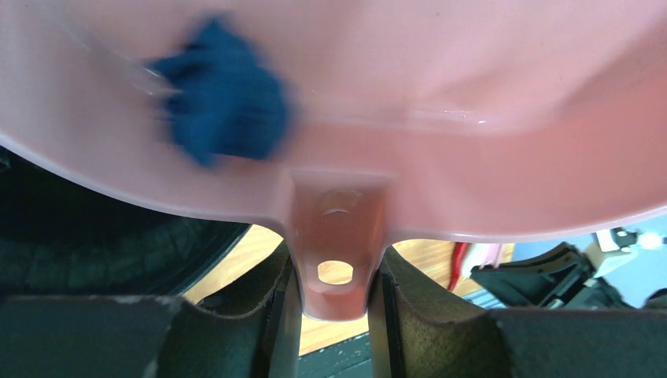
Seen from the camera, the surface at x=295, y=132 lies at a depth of 9.8 centimetres.
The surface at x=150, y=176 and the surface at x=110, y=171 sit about 0.9 centimetres from each other.
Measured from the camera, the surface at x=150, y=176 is 8.8 centimetres away.
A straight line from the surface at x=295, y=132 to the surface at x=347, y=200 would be 2.5 centimetres long.
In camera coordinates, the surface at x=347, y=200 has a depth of 9.2 centimetres.
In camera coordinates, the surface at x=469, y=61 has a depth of 8.5 centimetres.
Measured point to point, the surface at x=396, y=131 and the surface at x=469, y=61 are 2.5 centimetres apart.
